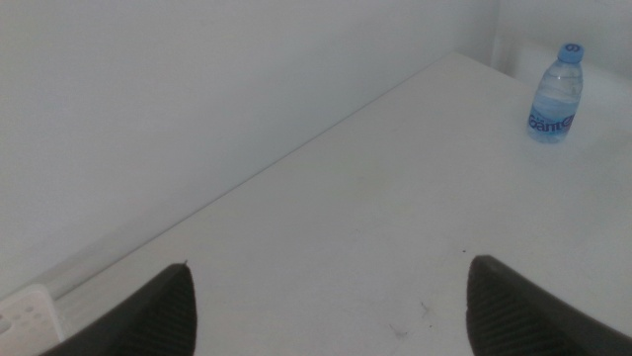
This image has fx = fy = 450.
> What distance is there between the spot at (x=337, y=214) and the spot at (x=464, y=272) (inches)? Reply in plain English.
Measured in 3D, the distance from the spot at (x=337, y=214) to the spot at (x=464, y=272) is 8.2 in.
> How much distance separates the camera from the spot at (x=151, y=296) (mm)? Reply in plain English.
The range from the camera to the spot at (x=151, y=296) is 97 mm.
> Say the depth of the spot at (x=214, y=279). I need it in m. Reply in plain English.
The spot at (x=214, y=279) sits 0.661 m from the camera.
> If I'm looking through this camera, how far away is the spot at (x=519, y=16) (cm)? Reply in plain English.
In this image, the depth of the spot at (x=519, y=16) is roughly 91.8 cm.
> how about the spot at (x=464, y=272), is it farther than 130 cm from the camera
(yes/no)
no
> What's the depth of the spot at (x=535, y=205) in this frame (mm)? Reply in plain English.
The spot at (x=535, y=205) has a depth from the camera of 649 mm.
